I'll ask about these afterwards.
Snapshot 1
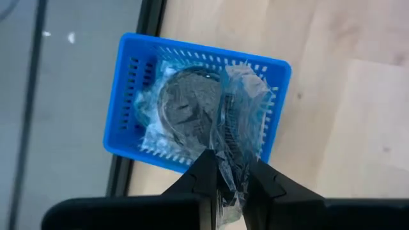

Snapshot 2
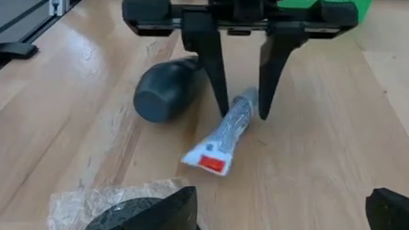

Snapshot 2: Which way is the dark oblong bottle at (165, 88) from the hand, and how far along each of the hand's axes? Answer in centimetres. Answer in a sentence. The dark oblong bottle at (165, 88) is 7.8 centimetres left, 1.2 centimetres up and 14.9 centimetres forward.
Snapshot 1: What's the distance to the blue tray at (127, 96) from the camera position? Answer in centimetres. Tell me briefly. About 20.1 centimetres from the camera.
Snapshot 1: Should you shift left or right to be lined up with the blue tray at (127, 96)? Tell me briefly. Left, that's it.
